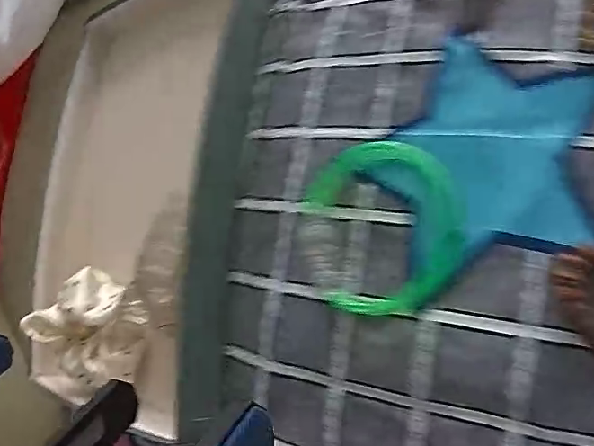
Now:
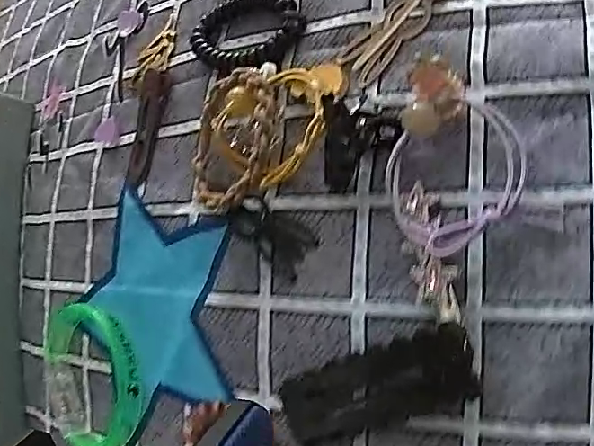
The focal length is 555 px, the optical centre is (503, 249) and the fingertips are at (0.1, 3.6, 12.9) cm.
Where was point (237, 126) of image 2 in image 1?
out of view
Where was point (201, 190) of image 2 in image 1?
[586, 36]
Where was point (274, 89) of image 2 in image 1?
out of view
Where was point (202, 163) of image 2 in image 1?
[584, 13]
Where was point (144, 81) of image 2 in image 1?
out of view
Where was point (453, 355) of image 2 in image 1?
out of view
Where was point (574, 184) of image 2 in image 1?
out of view
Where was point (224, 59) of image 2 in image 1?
out of view
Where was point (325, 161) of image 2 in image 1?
out of view
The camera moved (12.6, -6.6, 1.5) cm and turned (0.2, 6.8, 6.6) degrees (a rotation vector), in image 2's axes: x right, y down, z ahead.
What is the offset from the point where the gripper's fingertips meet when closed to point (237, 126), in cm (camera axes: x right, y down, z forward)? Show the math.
In image 1: out of view, so can't triangulate
Depth by eye ~ 21.2 cm
Right of the camera ~ -11.3 cm
Down from the camera ~ -5.2 cm
Offset = (right, down, depth) - fingertips = (-11.3, -5.2, 21.2) - (0.1, 3.6, 12.9) = (-11.4, -8.8, 8.3) cm
Between the fingers? no
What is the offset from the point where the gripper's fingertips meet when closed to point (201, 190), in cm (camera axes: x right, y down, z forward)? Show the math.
In image 1: (586, 36)
Lens distortion: too large to triangulate
Depth by eye ~ 20.8 cm
Right of the camera ~ -12.7 cm
Down from the camera ~ -2.5 cm
Offset = (right, down, depth) - fingertips = (-12.7, -2.5, 20.8) - (0.1, 3.6, 12.9) = (-12.8, -6.1, 7.9) cm
Between the fingers? no
